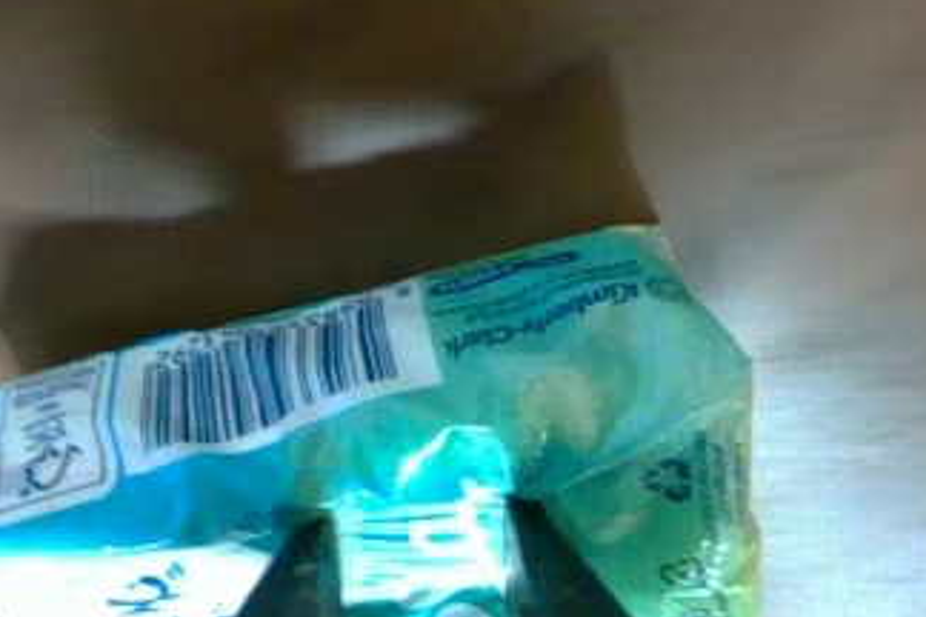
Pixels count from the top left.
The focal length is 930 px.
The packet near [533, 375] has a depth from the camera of 8cm.
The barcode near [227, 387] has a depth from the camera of 9cm.
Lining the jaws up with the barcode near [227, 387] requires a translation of 2cm left and 2cm up.
